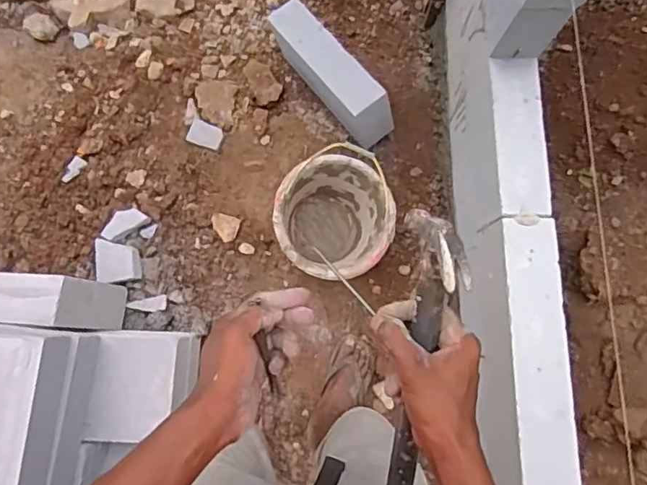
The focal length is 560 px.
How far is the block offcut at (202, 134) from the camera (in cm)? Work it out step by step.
Edges: (188, 128), (222, 143)
Real size ≈ 10.4 cm
Size in the image = √((222 - 188)² + (143 - 128)²) = 37 px
Distance = focal length · real size / size in the image = 560 · 10.4 / 37 = 157.4 cm
